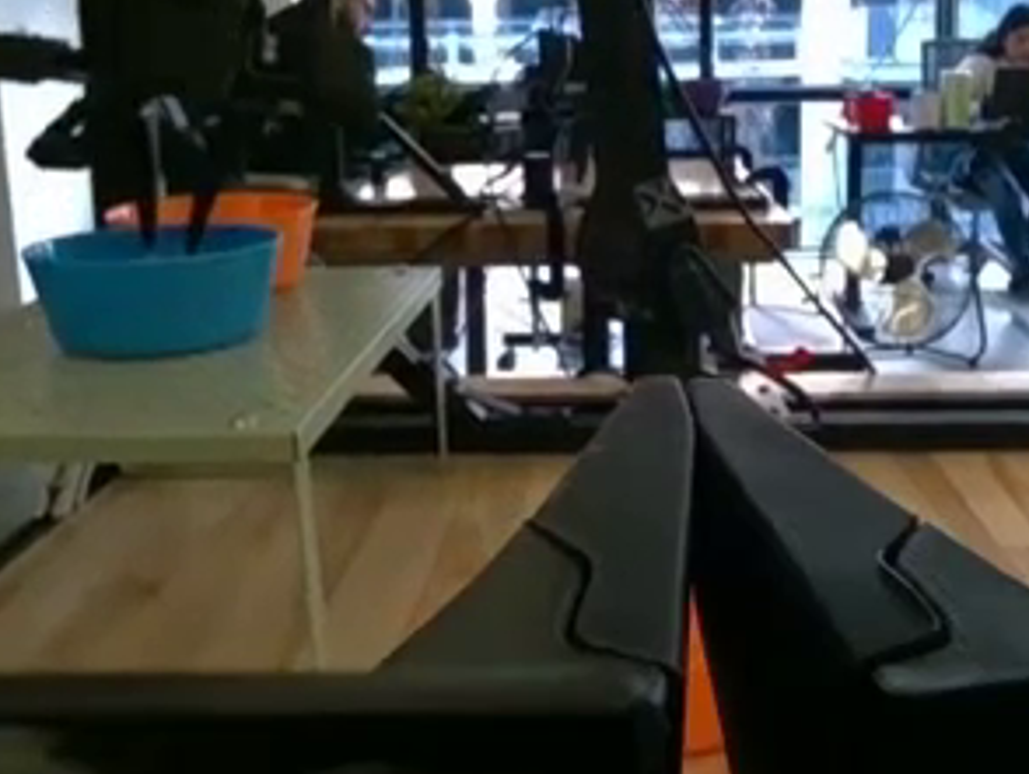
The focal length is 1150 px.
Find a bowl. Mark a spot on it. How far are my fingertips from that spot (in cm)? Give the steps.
Where the fingertips would meet: pixel (710, 443), depth ~ 10.9 cm
Bowl: pixel (155, 288), depth ~ 51.3 cm
Ahead = object depth - fingertip depth = 51.3 - 10.9 = 40.4 cm
Right of the fingertips ~ -21.1 cm
Down from the fingertips ~ 0.0 cm
Distance = sqrt(ahead**2 + right**2 + down**2) = sqrt(40.4**2 + (-21.1)**2 + 0.0**2) = 45.6 cm
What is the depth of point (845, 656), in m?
0.07
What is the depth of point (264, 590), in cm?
58.2
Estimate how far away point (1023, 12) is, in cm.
380.6
